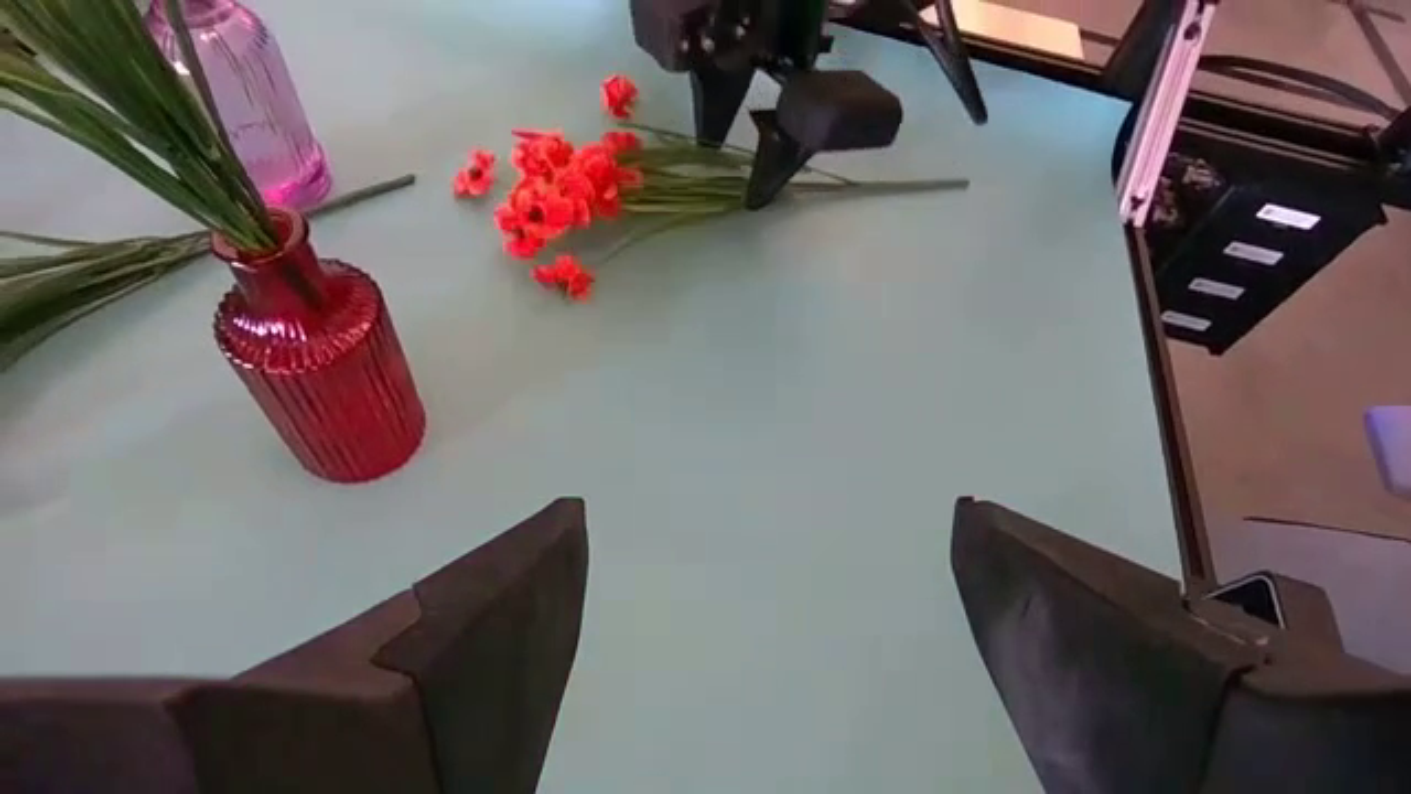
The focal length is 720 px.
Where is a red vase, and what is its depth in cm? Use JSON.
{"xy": [305, 334], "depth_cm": 25.6}
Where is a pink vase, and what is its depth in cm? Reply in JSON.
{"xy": [237, 51], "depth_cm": 34.4}
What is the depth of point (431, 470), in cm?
32.9
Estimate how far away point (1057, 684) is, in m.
0.080
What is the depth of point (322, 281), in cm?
25.7
